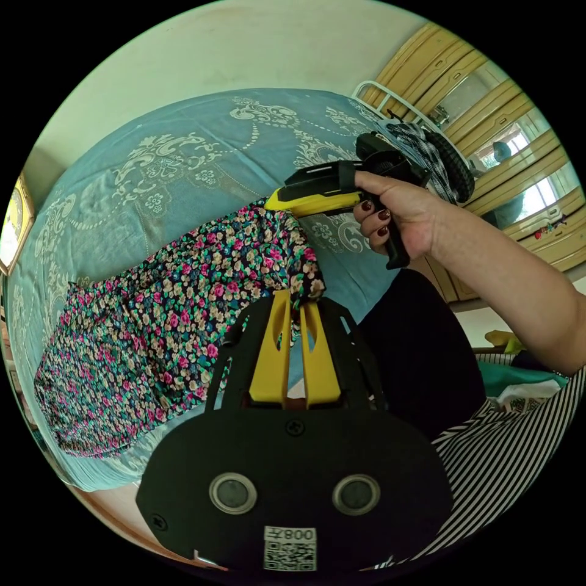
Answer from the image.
In this picture, how far from the camera is pixel column 317, row 244 in cm? 32
Depth difference? pixel column 227, row 227 vs. pixel column 246, row 441. [cm] 21
Does pixel column 164, row 375 appear closer to the camera than pixel column 325, row 154 in this picture? Reply YES or NO. YES.
Quick check: how far is pixel column 325, row 154 from pixel column 216, row 213 in cm? 38
Give me the depth of pixel column 186, row 400. [cm] 20
In three-dimensional space, how far apart are pixel column 317, row 244 and pixel column 164, row 375 in cm? 35
